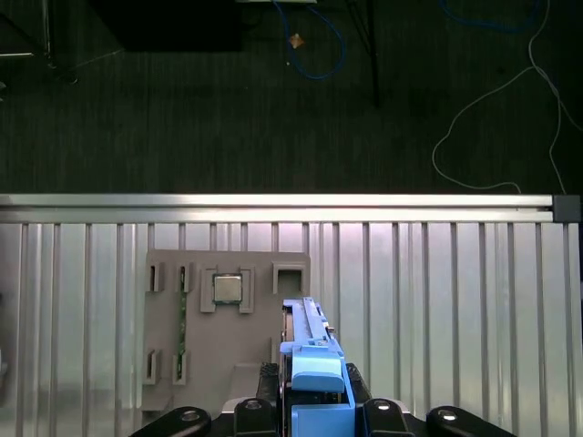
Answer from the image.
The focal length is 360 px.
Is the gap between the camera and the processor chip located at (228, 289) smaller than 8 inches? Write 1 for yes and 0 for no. 0
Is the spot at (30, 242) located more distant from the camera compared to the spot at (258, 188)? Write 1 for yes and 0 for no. 0
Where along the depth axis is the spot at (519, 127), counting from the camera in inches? 53.1 inches
